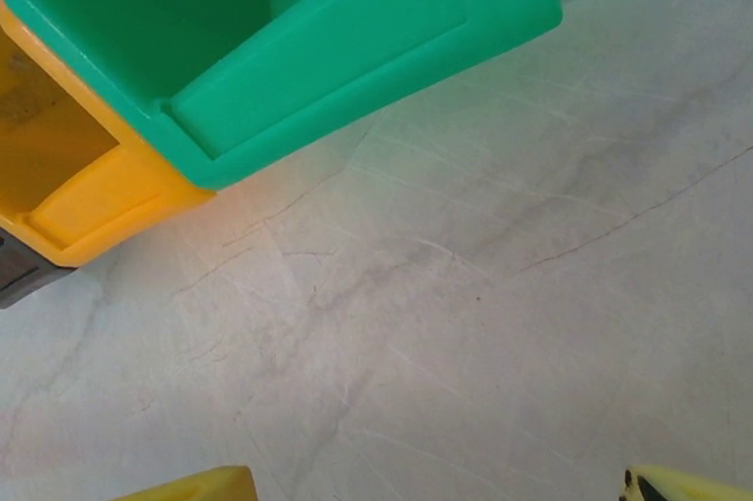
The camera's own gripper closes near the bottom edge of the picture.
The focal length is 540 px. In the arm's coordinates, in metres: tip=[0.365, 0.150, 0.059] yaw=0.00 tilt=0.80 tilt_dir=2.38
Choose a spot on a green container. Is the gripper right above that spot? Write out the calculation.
Green container: at (341, 60)
Spot straight below the gripper: (551, 443)
Error right in the image: about -0.030 m
Error up in the image: about 0.089 m
Image right, in the arm's axes = (cos(yaw), sin(yaw)) = (cos(0.00), sin(0.00)) = (1.000, 0.000)
Image up, in the arm's axes = (-sin(yaw), cos(yaw)) = (0.000, 1.000)
Move = error right * image right + error up * image up = -0.030 * (1.000, 0.000) + 0.089 * (0.000, 1.000) = (-0.030, 0.089) m
Goal = tip + move = (0.365, 0.150) + (-0.030, 0.089) = (0.335, 0.239) m
Length of the move = sqrt((-0.030)^2 + 0.089^2) = 0.094 m
Lined up (within 0.02 m)? 0.094 >= 0.02, so no
